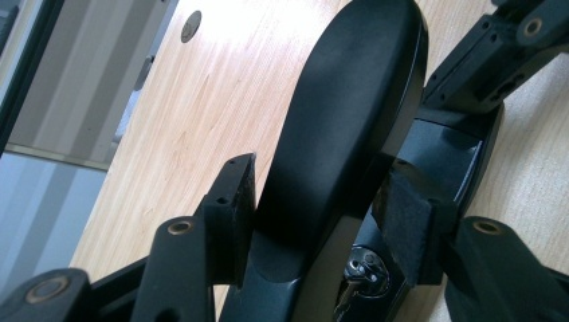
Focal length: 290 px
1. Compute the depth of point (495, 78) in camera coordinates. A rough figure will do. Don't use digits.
Eleven centimetres.
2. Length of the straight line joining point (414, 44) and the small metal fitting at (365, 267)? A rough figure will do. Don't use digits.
Twelve centimetres.
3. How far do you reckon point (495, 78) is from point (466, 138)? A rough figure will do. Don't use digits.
Four centimetres.
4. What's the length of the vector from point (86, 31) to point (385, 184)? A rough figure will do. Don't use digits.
One hundred forty-four centimetres.
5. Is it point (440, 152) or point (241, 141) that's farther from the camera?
Point (241, 141).
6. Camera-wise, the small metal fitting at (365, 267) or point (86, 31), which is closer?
The small metal fitting at (365, 267).
